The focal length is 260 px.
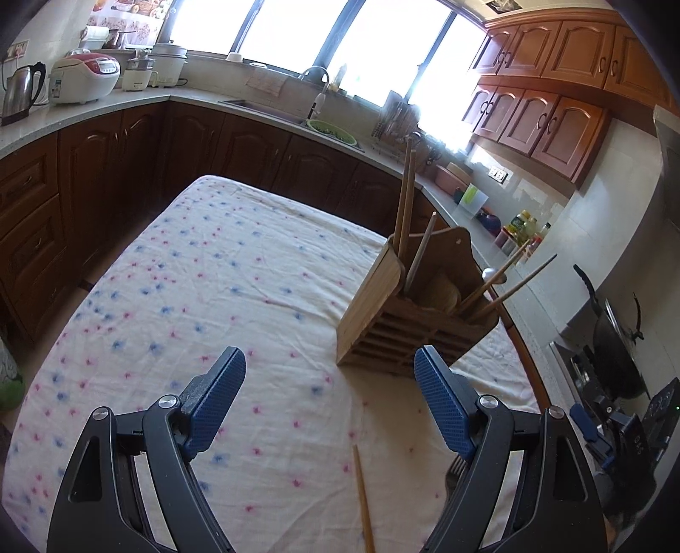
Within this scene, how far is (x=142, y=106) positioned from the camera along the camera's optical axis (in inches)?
29.87

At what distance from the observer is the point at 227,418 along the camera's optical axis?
0.19 metres

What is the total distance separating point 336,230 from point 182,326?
36.6 cm

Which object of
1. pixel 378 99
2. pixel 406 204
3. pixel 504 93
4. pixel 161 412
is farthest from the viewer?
pixel 378 99

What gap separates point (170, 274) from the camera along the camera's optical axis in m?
0.28

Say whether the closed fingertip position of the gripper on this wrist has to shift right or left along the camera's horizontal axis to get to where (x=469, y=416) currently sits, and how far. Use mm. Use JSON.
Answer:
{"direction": "right", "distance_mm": 45}

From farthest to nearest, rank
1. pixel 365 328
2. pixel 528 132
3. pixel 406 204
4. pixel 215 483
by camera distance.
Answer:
pixel 528 132 → pixel 365 328 → pixel 406 204 → pixel 215 483

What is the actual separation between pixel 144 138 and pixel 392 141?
55.60 inches

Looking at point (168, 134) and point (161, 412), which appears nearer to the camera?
point (161, 412)

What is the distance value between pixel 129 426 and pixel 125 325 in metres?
0.20

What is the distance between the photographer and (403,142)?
4.695ft

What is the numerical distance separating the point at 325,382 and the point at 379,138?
5.122 feet

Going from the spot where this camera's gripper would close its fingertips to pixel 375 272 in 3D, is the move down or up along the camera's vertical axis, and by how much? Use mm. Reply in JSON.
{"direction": "up", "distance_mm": 41}

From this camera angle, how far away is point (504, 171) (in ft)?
4.40

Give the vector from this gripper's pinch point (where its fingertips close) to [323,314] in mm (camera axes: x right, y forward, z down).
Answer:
(-4, 211, 12)

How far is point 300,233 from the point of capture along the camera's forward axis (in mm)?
468

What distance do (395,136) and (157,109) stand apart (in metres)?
1.36

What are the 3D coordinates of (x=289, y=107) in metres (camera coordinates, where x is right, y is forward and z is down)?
(-0.245, 1.439, -1.120)

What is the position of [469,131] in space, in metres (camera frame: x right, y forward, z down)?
(0.957, 1.374, -0.993)

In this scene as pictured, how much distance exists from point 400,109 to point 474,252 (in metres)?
1.07

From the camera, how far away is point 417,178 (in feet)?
4.43

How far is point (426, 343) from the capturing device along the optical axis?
0.875ft

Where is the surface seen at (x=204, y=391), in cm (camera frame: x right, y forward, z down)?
(-4.2, 7.7, 3.8)

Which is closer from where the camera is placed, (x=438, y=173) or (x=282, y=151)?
(x=282, y=151)

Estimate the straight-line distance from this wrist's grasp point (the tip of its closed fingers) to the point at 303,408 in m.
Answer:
0.14

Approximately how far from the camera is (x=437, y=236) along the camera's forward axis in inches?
10.21
